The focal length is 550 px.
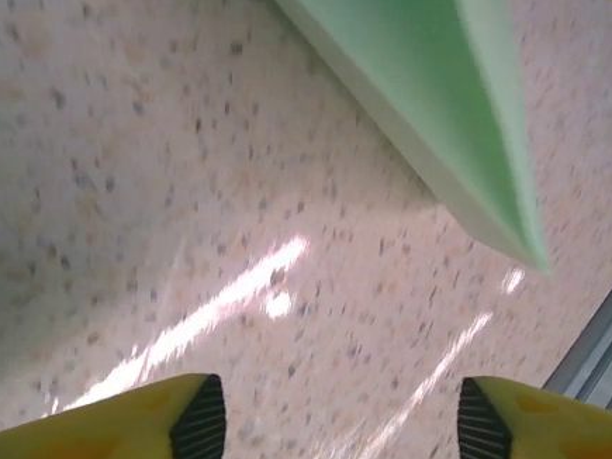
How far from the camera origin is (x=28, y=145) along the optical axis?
11.5cm

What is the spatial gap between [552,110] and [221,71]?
0.535 ft

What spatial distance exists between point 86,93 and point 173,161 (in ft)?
0.081

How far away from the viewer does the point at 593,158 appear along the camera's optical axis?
0.857 feet

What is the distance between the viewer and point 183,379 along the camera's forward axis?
87mm

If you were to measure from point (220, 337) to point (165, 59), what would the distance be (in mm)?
71

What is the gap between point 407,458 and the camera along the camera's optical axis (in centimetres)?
19.6

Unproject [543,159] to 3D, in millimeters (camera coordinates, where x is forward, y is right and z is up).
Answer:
(234, 104, 31)

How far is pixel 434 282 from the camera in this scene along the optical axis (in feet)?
0.644

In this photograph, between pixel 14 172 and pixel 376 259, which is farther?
pixel 376 259

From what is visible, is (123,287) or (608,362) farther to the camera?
(608,362)

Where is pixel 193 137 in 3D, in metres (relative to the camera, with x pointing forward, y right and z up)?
(0.136, -0.028, 0.023)

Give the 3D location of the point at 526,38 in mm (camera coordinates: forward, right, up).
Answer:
(219, 92, 79)

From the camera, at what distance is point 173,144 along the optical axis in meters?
0.133

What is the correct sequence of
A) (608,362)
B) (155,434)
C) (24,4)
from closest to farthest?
(155,434), (24,4), (608,362)

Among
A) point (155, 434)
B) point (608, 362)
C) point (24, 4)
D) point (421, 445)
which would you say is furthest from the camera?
point (608, 362)

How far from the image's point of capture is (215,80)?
13.8cm

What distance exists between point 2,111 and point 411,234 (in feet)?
0.412

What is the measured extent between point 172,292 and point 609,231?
9.44 inches

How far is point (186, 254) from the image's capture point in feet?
0.454

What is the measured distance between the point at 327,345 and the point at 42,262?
8.5 cm

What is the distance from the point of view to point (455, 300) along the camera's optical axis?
0.204 meters

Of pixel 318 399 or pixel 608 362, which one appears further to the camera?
pixel 608 362
